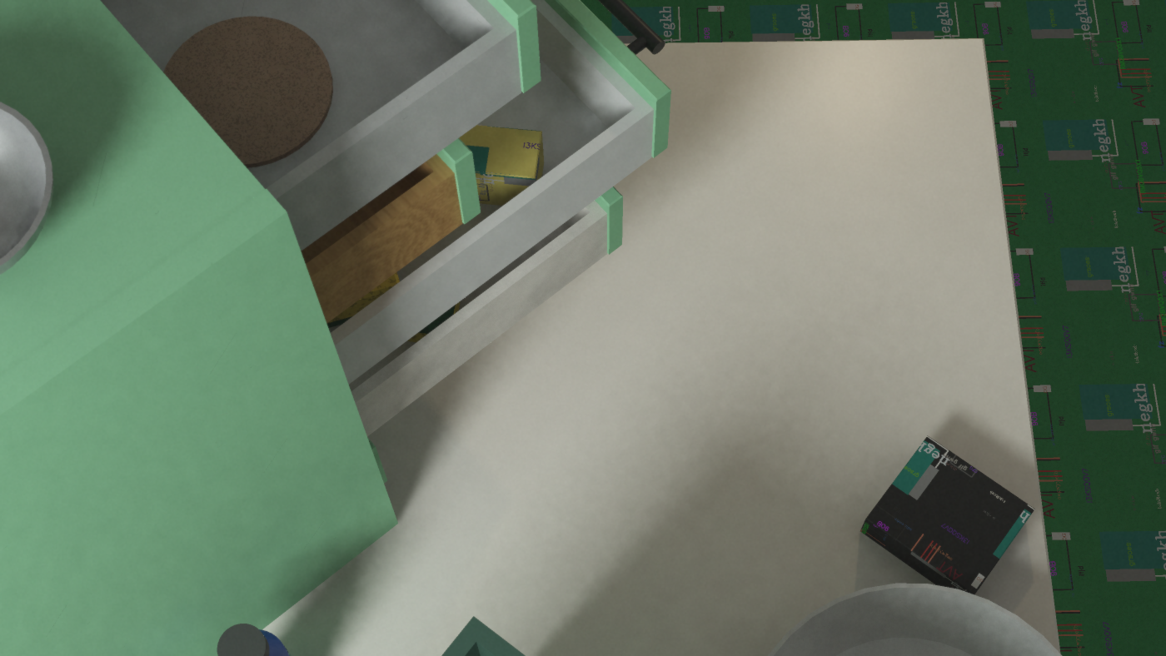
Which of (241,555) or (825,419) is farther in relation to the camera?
(825,419)

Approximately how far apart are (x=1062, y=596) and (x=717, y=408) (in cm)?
94.4

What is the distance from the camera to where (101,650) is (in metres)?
1.030

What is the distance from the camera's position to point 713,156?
134.7cm

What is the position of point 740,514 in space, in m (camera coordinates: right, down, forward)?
(0.112, 0.133, 1.227)

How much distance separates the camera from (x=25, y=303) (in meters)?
0.781

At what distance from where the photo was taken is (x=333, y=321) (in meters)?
1.066

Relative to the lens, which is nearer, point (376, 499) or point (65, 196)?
point (65, 196)

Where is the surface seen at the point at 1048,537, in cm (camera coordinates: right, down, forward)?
(55.8, 25.1, 206.8)

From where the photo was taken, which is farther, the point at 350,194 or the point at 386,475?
the point at 386,475

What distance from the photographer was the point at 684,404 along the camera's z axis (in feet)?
4.142

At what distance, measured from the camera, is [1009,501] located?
47.14 inches

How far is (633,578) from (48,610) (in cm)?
42.4

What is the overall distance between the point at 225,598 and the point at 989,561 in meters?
0.512

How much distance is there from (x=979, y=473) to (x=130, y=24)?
644 millimetres

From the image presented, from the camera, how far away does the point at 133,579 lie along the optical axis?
98.6 centimetres

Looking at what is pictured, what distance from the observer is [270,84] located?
925 millimetres
